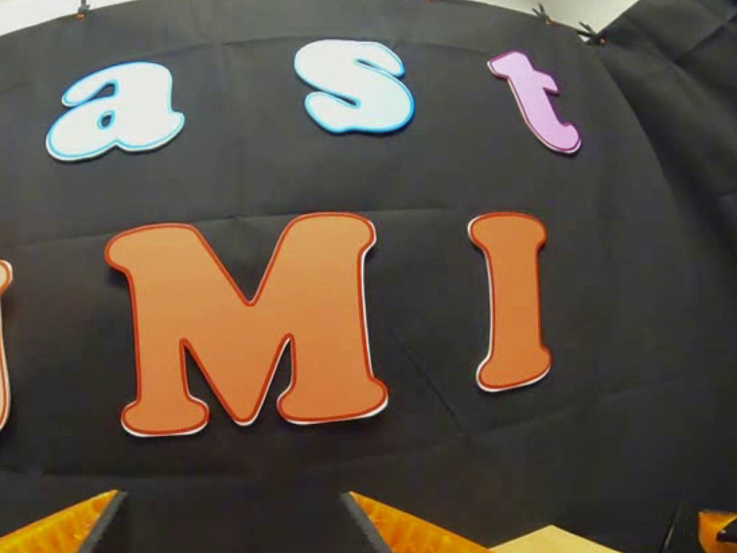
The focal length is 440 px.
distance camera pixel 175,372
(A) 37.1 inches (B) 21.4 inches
(B) 21.4 inches
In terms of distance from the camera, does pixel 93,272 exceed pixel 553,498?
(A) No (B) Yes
(A) No
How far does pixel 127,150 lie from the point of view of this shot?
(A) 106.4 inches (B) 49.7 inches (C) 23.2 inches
(C) 23.2 inches
